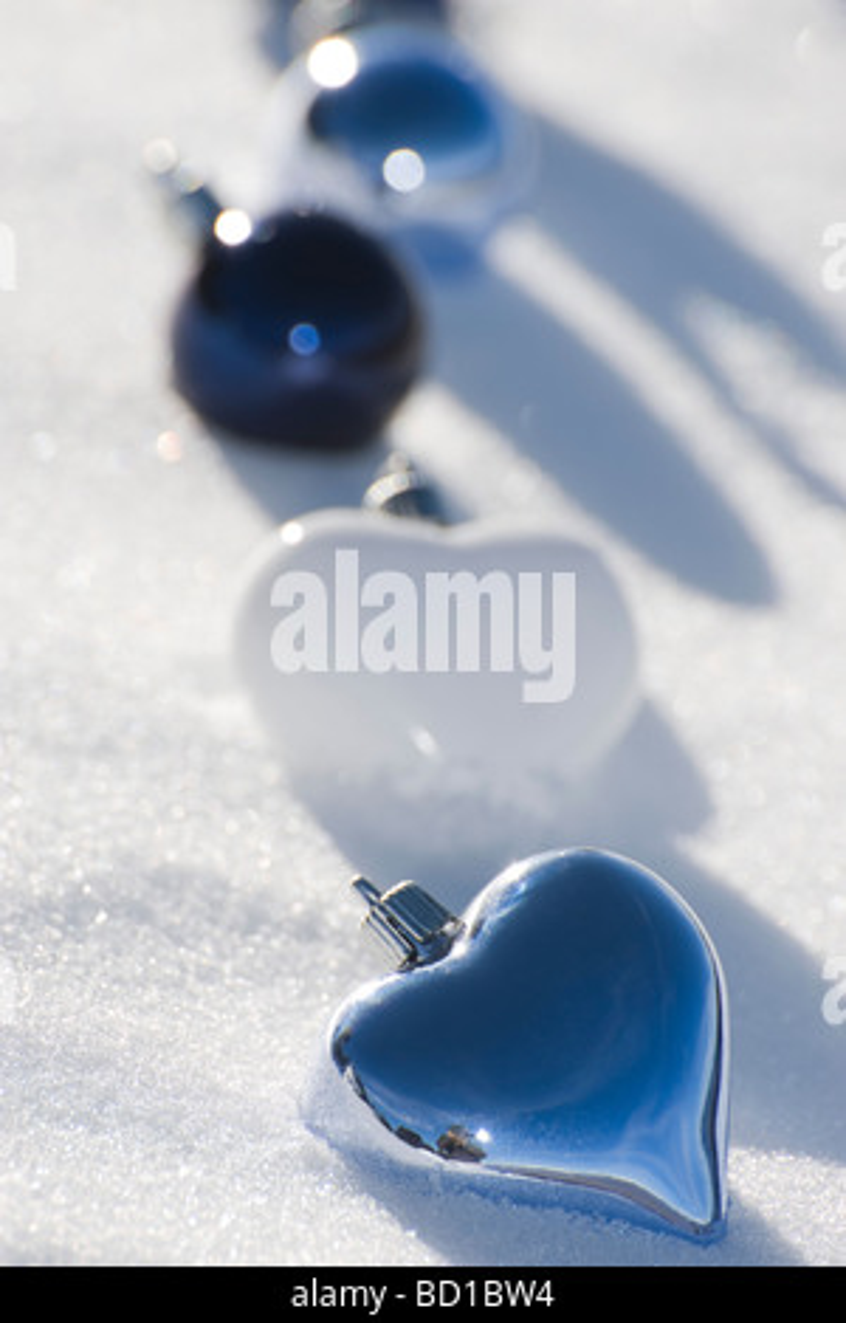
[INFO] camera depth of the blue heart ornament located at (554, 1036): 38.4 cm
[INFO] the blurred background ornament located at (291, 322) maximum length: 6.4 cm
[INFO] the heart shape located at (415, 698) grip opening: 6.3 cm
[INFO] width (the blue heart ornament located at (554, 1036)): 5.6 cm
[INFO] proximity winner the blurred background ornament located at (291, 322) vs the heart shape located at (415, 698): the heart shape
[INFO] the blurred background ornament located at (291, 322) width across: 4.4 cm
